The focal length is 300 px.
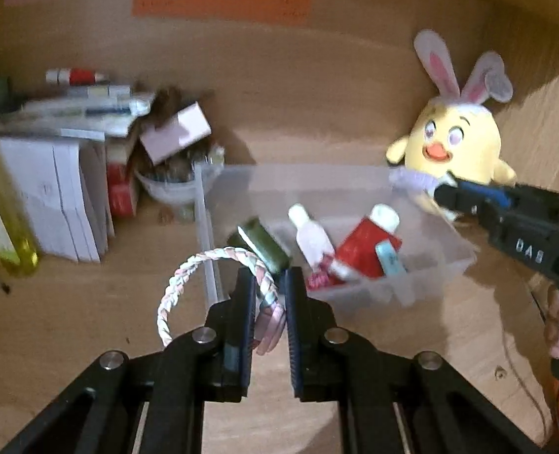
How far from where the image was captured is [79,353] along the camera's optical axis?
0.652ft

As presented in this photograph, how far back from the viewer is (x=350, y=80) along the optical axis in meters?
0.377

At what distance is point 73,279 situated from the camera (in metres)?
0.247

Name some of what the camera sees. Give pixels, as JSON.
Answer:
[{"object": "braided bracelet", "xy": [189, 267]}]

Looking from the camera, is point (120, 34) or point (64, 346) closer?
point (64, 346)

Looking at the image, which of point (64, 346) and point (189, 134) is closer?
point (64, 346)

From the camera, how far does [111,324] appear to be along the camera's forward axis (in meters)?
0.228

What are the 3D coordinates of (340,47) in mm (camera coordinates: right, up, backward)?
(81, 232, -340)

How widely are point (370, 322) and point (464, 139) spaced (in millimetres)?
266

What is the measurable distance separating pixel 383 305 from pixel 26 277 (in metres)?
0.356

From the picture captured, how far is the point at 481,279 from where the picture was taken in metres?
0.344

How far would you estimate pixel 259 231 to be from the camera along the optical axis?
26.7 cm

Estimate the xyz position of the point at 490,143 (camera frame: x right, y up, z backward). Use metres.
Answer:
(0.291, 0.107, -0.332)

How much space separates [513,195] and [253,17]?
324mm

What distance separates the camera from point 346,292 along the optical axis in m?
0.211

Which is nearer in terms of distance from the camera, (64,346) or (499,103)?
(64,346)

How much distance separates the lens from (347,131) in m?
0.434

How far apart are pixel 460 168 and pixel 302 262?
0.246 m
